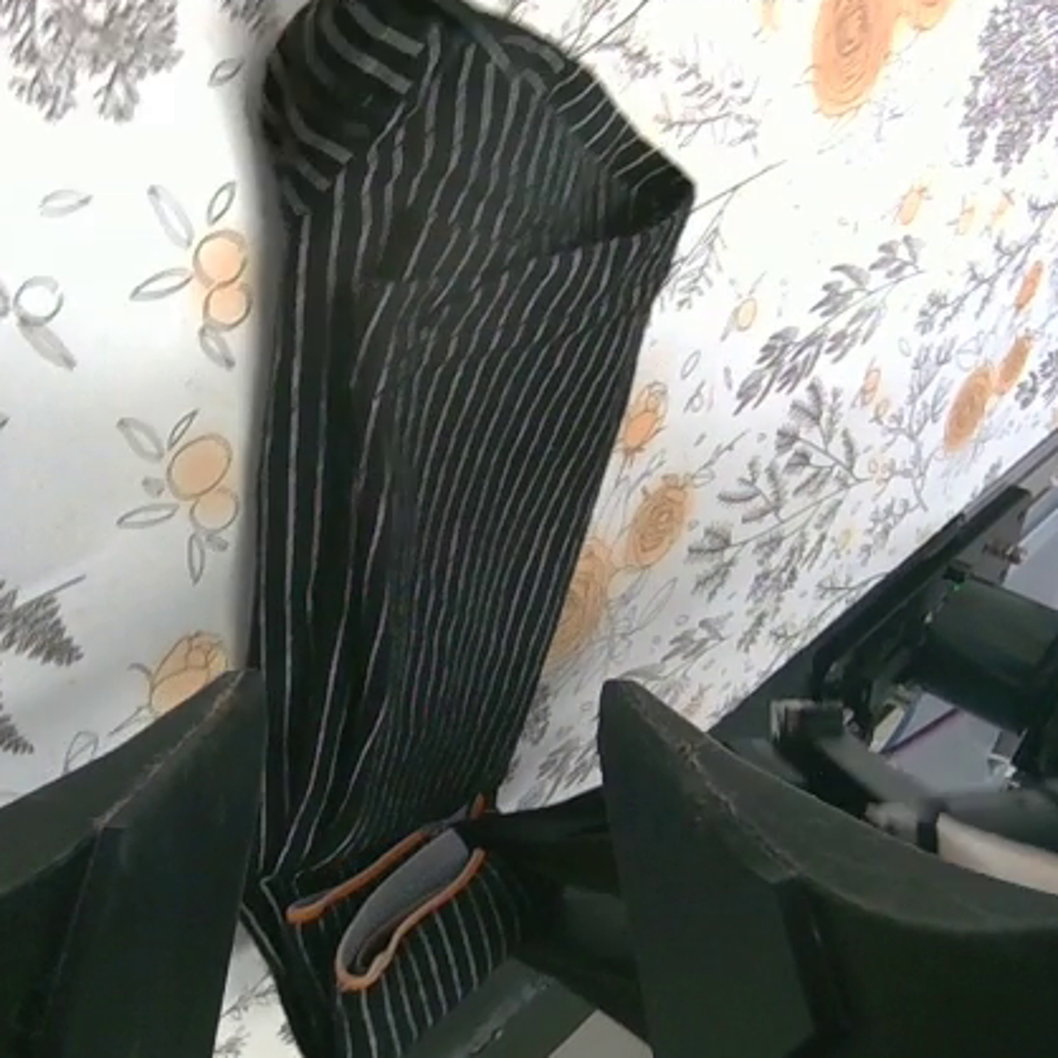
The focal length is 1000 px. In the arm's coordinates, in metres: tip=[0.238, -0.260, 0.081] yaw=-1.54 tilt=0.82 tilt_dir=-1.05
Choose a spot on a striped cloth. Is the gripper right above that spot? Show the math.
Striped cloth: pixel (484, 226)
Spot straight below the gripper: (207, 553)
Error right in the image ≈ 0.060 m
Error up in the image ≈ 0.054 m
Image right, in the arm's axes = (cos(yaw), sin(yaw)) = (cos(-1.54), sin(-1.54)) = (0.031, -1.000)
Image up, in the arm's axes = (-sin(yaw), cos(yaw)) = (1.000, 0.031)
Move = error right × image right + error up × image up = 0.060 × (0.031, -1.000) + 0.054 × (1.000, 0.031) = (0.056, -0.058) m
Goal = tip + move = (0.238, -0.260) + (0.056, -0.058) = (0.294, -0.318) m
Length of the move = √(0.056² + (-0.058)²) = 0.081 m
Lined up (within 0.02 m)? 0.081 ≥ 0.02, so no
